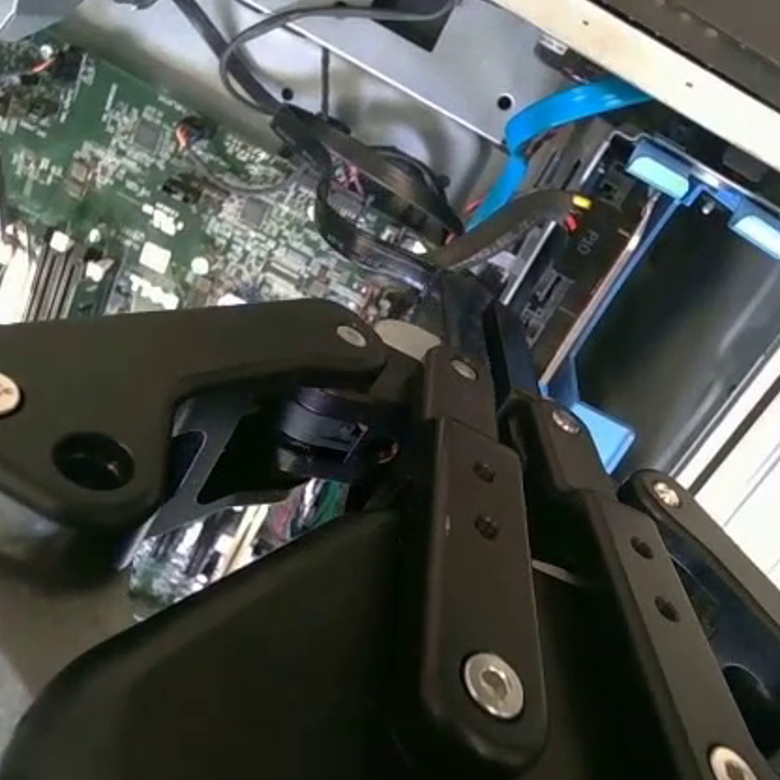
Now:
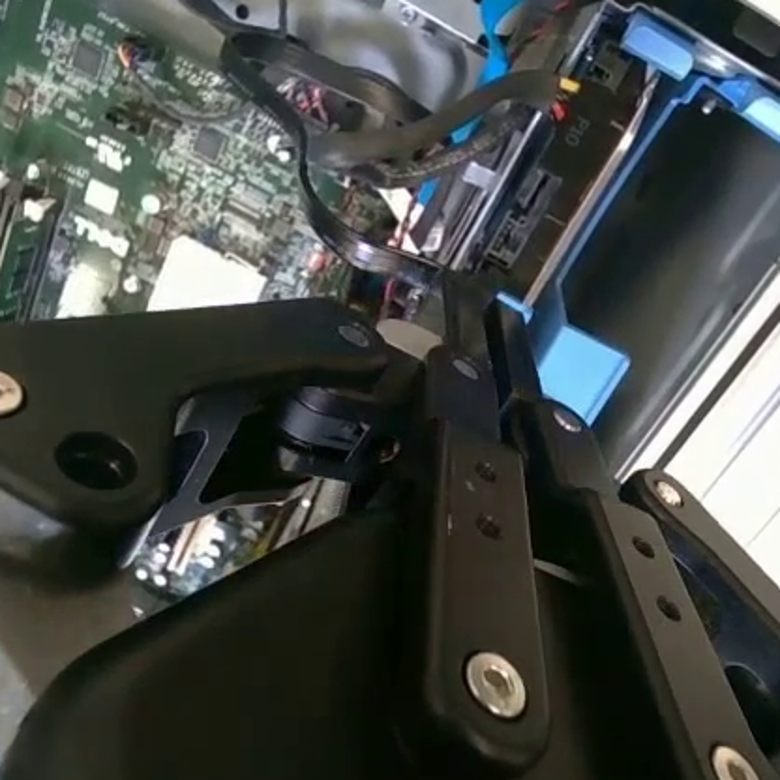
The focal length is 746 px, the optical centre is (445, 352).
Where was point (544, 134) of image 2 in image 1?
[559, 240]
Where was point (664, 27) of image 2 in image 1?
[664, 153]
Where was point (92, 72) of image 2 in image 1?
[151, 147]
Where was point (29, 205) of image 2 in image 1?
[91, 266]
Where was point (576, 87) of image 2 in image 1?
[587, 203]
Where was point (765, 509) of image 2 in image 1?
[772, 553]
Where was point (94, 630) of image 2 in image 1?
on the gripper
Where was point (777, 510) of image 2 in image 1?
out of view
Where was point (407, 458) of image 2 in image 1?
on the gripper
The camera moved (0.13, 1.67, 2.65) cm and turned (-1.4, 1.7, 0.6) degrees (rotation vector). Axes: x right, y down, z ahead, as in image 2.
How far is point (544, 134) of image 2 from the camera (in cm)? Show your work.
Same point in image 1: (559, 240)
Lens distortion: small
With the camera's turn undone = (559, 240) rotated by (1.4, -1.7, -0.6) degrees = (536, 221)
Shift in y = 221 - 134 = 87 px
Pixels from centre = 221 - 352 = -131 px
Depth = (focal length * move down - pixels from centre * move ahead) / shift = (746 * 1.67 - (-131) * 2.65) / 87 = (1245.82 - (-347.15)) / 87 = 1592.97 / 87 = 18.3 cm
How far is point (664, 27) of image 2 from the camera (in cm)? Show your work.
Same point in image 1: (664, 153)
Lens distortion: small
With the camera's turn undone = (664, 153) rotated by (1.4, -1.7, -0.6) degrees = (639, 133)
Shift in y = 133 - 27 = 106 px
Pixels from centre = 133 - 352 = -219 px
Depth = (focal length * move down - pixels from centre * move ahead) / shift = (746 * 1.67 - (-219) * 2.65) / 106 = (1245.82 - (-580.35)) / 106 = 1826.17 / 106 = 17.2 cm
